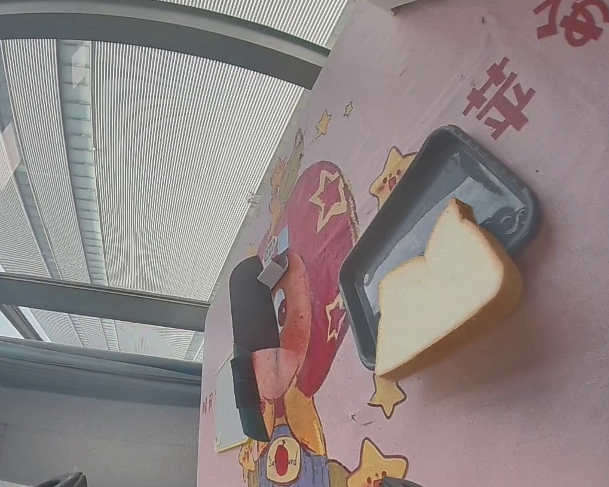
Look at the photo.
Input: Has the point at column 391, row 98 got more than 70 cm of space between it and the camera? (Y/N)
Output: N
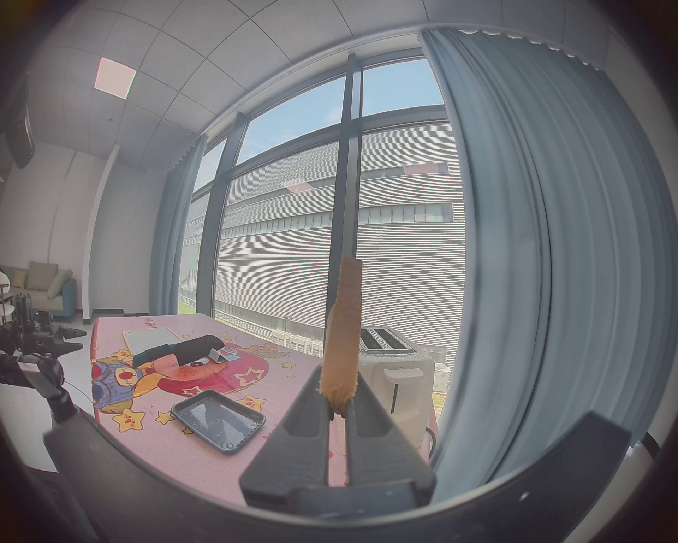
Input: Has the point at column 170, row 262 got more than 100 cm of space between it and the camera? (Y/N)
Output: Y
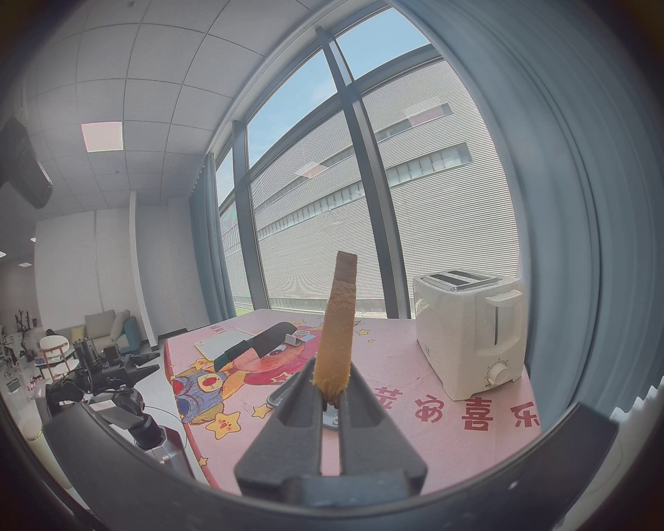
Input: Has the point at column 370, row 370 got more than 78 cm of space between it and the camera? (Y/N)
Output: N
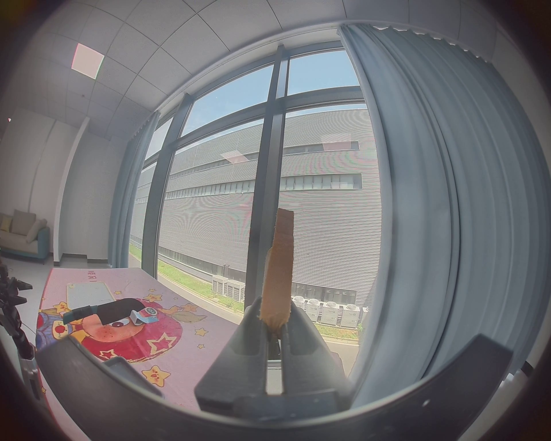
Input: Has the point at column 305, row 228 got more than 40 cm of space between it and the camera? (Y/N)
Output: Y
